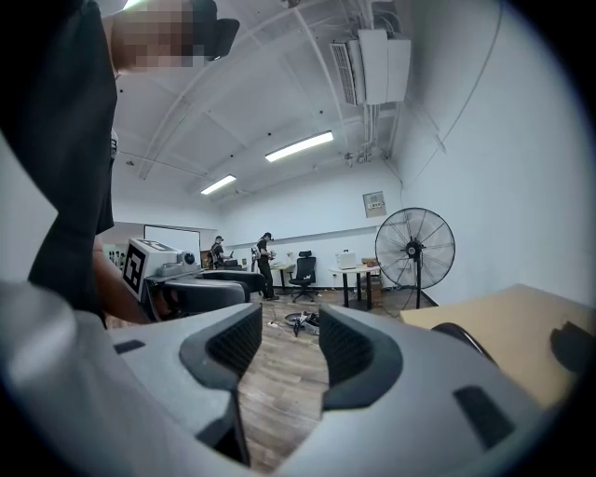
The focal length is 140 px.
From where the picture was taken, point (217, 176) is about 143.3 in away.
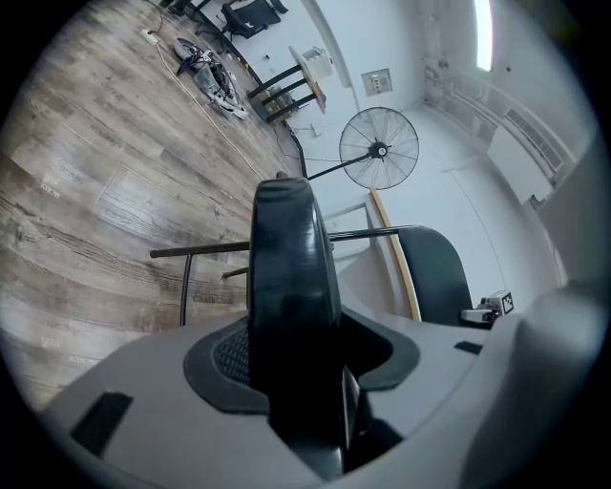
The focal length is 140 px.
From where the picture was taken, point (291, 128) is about 99.7 in away.
